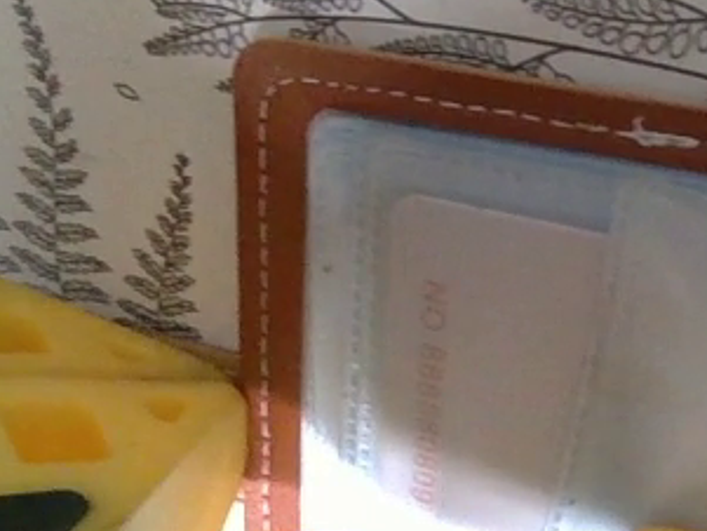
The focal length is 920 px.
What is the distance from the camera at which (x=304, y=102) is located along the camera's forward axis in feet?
0.333

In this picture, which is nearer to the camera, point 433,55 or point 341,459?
point 433,55

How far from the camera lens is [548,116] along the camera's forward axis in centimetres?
8.9

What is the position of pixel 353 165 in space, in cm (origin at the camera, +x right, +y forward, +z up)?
(0.0, 10.0, 1.1)

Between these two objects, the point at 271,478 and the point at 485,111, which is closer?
the point at 485,111

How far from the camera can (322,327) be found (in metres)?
0.110

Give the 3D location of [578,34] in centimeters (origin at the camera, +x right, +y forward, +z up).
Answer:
(2.2, 8.6, 2.2)

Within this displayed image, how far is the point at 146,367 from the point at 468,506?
0.042 meters

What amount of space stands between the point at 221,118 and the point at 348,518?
51 mm

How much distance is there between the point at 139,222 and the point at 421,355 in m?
0.042

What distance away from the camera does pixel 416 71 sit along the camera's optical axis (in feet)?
0.306

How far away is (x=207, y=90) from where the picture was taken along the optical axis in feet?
0.356

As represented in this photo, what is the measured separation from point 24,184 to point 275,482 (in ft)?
0.169

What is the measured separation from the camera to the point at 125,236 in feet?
0.403

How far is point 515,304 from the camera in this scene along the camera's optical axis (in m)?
0.095

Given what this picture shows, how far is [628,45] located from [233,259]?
2.19 inches

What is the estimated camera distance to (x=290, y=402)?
117 mm

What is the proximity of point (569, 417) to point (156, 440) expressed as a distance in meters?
0.044

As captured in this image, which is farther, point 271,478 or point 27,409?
point 271,478

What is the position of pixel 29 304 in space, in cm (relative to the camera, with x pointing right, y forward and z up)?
(-3.9, 11.8, -0.5)

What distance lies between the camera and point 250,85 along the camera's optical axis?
0.105 m
